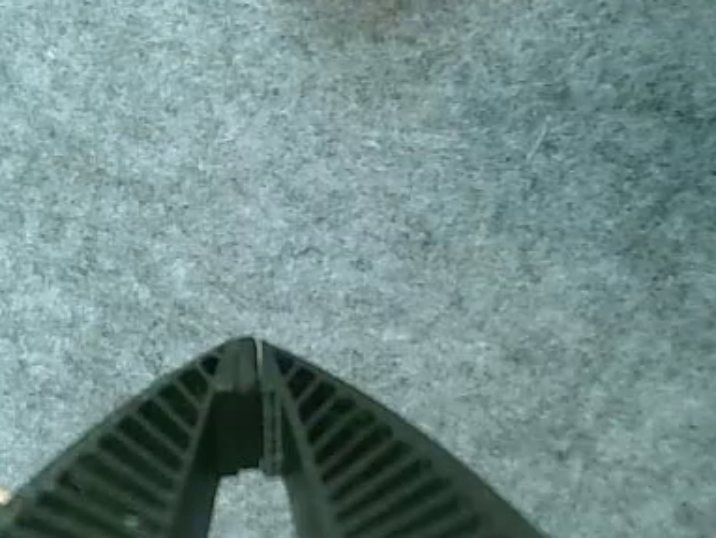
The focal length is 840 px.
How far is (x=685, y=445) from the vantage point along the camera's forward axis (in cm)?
20.4

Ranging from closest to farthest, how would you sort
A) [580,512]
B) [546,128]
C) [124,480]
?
[124,480], [546,128], [580,512]

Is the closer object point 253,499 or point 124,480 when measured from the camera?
point 124,480

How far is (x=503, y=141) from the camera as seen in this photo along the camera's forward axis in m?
0.195

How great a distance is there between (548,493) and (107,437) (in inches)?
5.43

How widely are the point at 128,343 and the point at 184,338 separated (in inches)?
0.64

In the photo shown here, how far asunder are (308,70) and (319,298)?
5.6 centimetres

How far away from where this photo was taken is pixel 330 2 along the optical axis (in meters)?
0.193

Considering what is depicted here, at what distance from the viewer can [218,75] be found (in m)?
0.202

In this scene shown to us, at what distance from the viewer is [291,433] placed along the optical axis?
10.9cm

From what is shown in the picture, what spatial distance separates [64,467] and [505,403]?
0.131 m

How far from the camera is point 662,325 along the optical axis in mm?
200

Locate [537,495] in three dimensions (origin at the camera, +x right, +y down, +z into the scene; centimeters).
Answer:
(4.4, 5.6, 21.5)

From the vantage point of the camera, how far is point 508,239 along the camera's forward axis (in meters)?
0.200

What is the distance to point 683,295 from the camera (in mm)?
197

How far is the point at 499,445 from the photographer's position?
0.700 ft

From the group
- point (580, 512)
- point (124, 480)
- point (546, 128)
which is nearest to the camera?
point (124, 480)

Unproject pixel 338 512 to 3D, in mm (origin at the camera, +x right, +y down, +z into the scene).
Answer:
(-2, 27, 94)

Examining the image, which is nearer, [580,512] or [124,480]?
[124,480]

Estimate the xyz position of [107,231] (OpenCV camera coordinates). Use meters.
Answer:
(-0.065, -0.010, 0.217)

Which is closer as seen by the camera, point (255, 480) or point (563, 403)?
point (563, 403)

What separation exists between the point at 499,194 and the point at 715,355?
0.197 ft

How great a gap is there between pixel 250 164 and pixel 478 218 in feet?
0.187
